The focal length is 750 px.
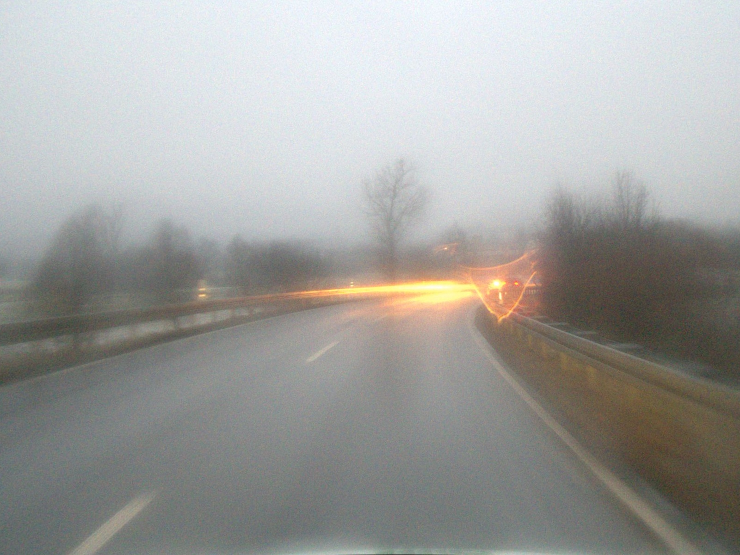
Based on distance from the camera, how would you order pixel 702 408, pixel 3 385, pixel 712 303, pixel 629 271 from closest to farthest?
1. pixel 702 408
2. pixel 3 385
3. pixel 712 303
4. pixel 629 271

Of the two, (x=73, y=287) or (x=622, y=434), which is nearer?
(x=622, y=434)

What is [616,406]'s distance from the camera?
922cm

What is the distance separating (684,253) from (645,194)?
18693mm

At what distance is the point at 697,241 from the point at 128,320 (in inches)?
639

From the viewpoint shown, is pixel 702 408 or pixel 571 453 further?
pixel 571 453

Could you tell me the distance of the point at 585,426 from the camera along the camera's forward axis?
8112 mm

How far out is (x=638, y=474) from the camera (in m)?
6.18

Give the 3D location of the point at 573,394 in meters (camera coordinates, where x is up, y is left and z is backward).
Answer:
(-1.52, -2.78, -10.14)

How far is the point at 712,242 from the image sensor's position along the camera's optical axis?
73.6 feet

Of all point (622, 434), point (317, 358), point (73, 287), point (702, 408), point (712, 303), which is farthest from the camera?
point (73, 287)

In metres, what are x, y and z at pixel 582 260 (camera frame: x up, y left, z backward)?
(0.56, -7.20, -25.03)

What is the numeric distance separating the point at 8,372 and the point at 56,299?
24.3 metres

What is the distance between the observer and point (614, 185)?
133ft

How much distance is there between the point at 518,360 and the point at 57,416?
874 cm

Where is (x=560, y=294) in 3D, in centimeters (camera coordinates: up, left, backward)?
(-70, -794, -3085)

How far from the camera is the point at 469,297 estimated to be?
20335mm

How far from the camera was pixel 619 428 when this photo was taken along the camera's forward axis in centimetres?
783

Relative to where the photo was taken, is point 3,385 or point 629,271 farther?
point 629,271

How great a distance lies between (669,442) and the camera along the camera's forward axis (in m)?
7.17

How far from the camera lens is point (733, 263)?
20637mm

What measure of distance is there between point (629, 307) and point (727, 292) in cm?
325

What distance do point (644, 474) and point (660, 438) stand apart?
134 cm
